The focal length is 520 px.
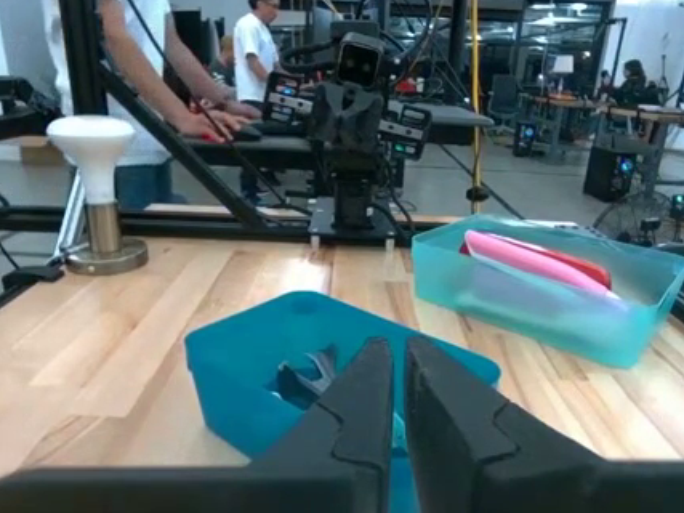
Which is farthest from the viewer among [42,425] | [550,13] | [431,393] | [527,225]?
[550,13]

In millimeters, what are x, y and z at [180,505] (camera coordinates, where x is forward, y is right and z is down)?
(34, -11, 17)

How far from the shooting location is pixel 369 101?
54.5 cm

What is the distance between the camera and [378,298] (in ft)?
1.92

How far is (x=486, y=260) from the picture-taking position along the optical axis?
53.0 cm

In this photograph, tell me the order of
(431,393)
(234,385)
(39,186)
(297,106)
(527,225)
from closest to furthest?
(431,393) < (234,385) < (297,106) < (527,225) < (39,186)

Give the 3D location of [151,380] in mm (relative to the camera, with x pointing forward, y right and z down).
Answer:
(418, -154, 101)

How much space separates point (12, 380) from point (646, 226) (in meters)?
2.72

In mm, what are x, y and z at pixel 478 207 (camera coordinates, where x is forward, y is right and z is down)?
(1416, 374, -133)

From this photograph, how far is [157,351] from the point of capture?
1.504 feet

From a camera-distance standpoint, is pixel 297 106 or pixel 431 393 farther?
pixel 297 106

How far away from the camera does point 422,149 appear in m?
0.58

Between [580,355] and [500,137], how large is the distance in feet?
19.62

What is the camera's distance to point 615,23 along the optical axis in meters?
4.79

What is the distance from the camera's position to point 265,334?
16.00 inches

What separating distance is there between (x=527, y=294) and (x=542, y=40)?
17.700ft

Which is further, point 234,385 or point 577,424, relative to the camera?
point 577,424

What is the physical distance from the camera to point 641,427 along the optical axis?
0.38 meters

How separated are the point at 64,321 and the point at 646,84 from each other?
5.29 meters

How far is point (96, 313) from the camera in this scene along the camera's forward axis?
52.4 centimetres

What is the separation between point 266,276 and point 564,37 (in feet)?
17.71

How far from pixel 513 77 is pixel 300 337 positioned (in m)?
5.51

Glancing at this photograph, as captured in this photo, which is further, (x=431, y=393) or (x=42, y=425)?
(x=42, y=425)
